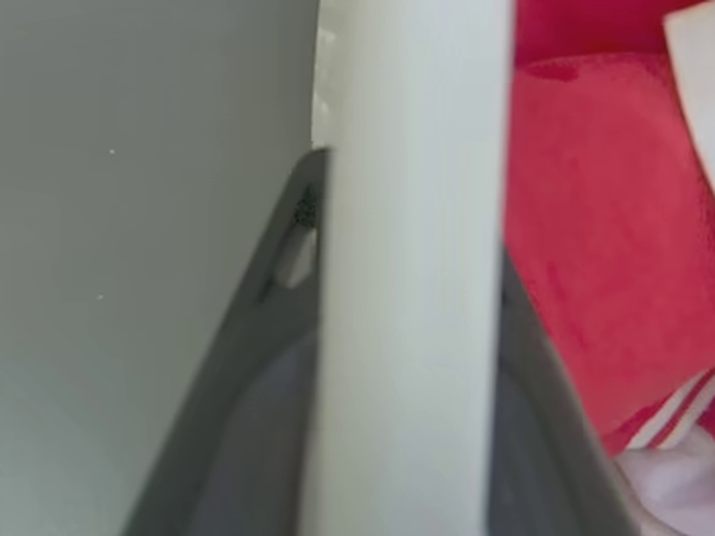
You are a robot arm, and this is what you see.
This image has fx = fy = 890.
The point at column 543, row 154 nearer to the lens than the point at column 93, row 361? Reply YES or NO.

YES

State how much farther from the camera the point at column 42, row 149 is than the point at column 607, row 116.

8.4 cm

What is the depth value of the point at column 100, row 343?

25.0 cm

